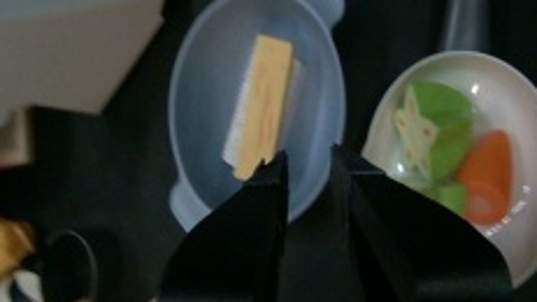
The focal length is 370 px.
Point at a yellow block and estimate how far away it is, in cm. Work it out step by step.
Pixel: (270, 66)
Opposite edges: (246, 105), (282, 111)
Size in pixels = √((282 - 246)² + (111 - 105)²) = 36 px
Real size ≈ 2.5 cm
Distance = focal length × real size / size in pixels = 370 × 2.5 / 36 = 25.7 cm
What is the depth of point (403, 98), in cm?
23.9
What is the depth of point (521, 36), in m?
0.241
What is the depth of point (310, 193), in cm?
22.8
